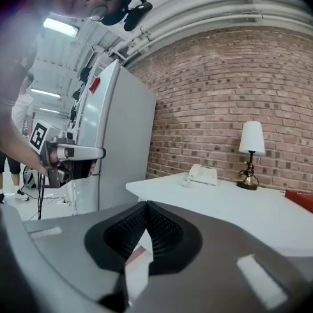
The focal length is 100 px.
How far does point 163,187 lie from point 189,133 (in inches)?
24.29

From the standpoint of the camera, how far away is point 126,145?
0.714m

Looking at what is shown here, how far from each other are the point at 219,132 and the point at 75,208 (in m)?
1.585

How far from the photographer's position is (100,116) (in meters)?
0.509

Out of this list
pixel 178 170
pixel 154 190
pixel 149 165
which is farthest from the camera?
pixel 149 165

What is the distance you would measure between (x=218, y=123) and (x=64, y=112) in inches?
294.86

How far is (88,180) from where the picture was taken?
558 mm

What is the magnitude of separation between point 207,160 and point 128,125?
0.668 meters

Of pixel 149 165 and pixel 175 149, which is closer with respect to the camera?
pixel 175 149

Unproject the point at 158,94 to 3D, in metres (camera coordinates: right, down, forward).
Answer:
(0.029, -0.732, 1.040)

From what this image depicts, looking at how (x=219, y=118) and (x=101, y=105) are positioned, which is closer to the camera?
(x=101, y=105)

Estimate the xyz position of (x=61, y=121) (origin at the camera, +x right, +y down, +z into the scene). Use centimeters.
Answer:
(-631.9, -234.7, 451.9)

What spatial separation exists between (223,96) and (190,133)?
16.74 inches

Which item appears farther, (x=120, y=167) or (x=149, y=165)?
(x=149, y=165)

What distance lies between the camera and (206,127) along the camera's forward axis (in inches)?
28.74

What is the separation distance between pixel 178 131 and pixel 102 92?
2.286ft

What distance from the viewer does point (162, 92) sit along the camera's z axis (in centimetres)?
100.4

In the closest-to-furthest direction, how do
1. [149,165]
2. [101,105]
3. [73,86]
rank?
[101,105] < [149,165] < [73,86]

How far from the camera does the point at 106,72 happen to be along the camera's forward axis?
54.5 centimetres

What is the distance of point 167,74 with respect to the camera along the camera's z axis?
97.8 cm

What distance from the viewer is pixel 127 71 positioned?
1.992 feet

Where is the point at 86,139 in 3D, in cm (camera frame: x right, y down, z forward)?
(-52.8, -12.9, 62.3)

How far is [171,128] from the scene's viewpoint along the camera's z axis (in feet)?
2.996
